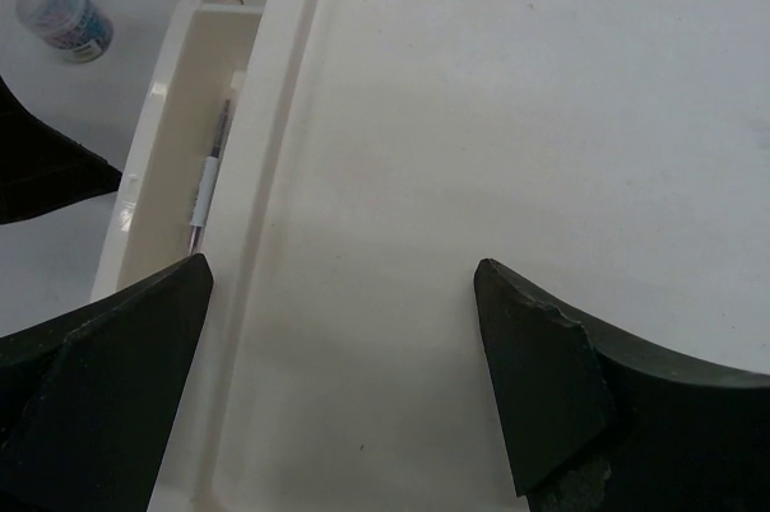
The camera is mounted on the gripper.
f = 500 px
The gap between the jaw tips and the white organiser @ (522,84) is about 9 centimeters.
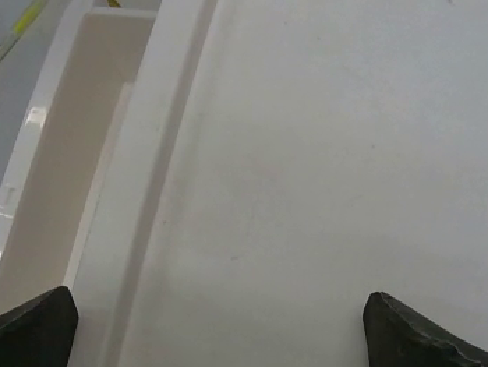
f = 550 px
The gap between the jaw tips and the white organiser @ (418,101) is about 9 centimeters.
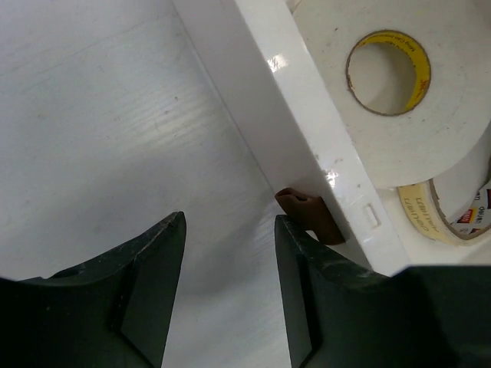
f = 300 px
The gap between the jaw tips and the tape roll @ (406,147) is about 9 centimeters.
